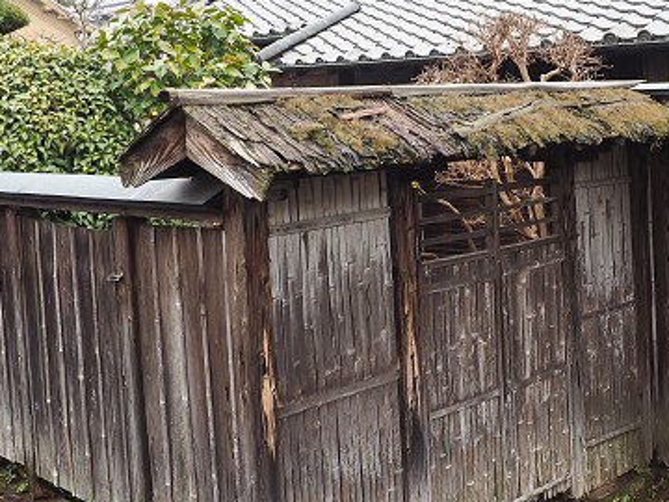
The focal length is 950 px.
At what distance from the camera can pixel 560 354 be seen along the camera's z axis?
7.36 m

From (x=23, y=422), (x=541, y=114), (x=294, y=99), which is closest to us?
(x=294, y=99)

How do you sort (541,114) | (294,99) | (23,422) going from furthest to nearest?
(23,422), (541,114), (294,99)

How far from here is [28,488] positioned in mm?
7854

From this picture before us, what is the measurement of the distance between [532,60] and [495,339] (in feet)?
10.6

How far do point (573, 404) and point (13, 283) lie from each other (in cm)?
441

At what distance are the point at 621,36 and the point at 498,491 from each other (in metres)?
3.91

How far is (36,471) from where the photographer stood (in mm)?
7643

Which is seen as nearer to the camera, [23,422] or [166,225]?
[166,225]

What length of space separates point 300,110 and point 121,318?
2.01 metres

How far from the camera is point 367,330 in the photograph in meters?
5.94

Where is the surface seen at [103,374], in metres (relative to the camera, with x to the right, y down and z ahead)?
(-1.58, 0.83, 6.69)

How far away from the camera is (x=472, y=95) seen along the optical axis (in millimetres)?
6274

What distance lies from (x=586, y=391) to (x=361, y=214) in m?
2.83

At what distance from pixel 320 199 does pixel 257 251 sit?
566 mm

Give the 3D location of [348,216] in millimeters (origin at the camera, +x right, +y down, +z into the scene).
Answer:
(88, -214, 5778)

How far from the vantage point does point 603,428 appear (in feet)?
25.4

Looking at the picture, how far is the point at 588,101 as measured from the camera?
6.77 m

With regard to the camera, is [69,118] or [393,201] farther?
[69,118]

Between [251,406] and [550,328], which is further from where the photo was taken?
[550,328]

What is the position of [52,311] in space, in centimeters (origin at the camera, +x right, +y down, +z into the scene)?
(-204, 43, 708)

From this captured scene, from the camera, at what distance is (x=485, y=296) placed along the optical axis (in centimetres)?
677

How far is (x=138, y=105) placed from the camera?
28.9ft
